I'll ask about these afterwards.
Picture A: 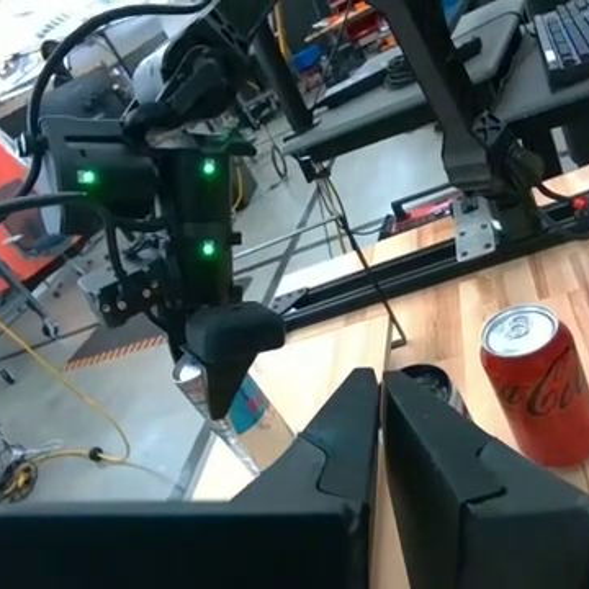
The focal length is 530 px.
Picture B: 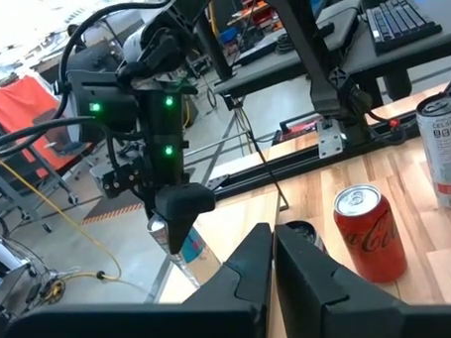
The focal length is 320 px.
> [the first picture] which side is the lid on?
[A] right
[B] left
[A] right
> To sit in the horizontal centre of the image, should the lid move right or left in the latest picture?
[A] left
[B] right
[A] left
